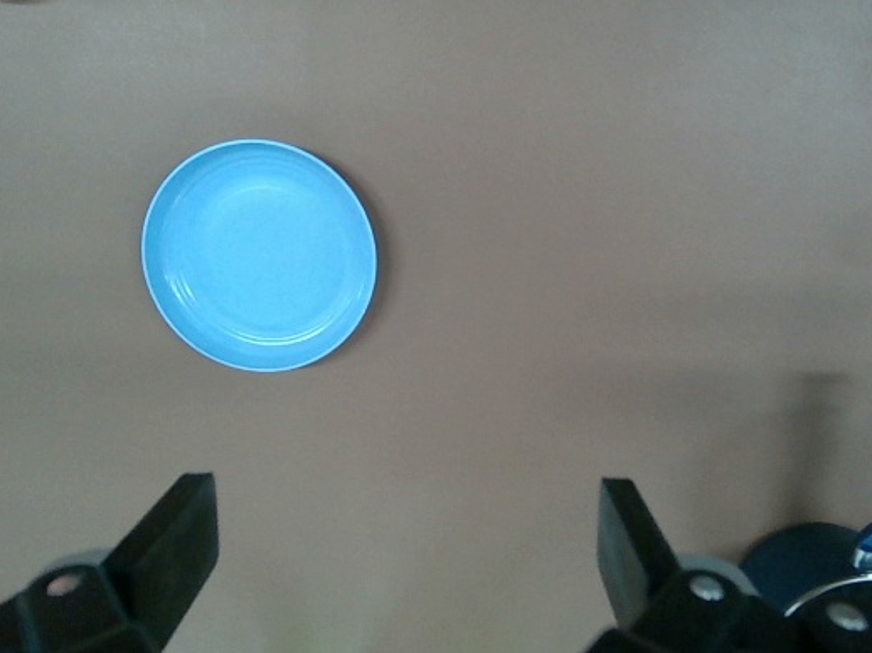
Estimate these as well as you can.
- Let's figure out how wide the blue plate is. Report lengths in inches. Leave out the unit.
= 8
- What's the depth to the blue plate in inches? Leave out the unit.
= 22
